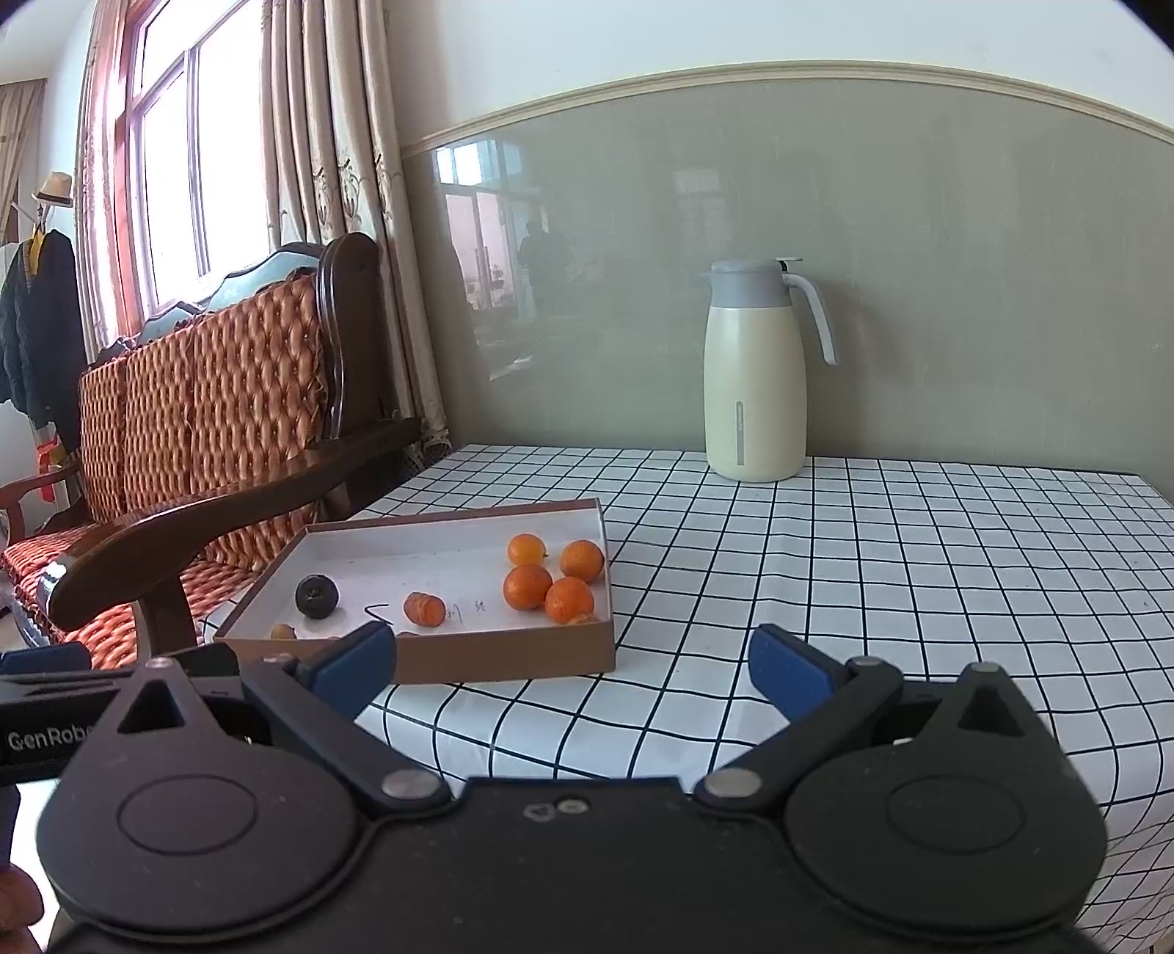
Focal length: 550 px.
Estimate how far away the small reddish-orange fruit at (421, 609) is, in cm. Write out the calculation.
True span ~ 3.9 cm
Edge pixels: (403, 605), (447, 616)
Span in the image = sqrt((447 - 403)**2 + (616 - 605)**2) = 45 px
Depth = focal length * true span / span in the image = 550 * 3.9 / 45 = 47.7 cm
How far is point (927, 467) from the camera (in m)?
0.64
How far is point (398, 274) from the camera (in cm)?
85.8
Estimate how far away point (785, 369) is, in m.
0.61
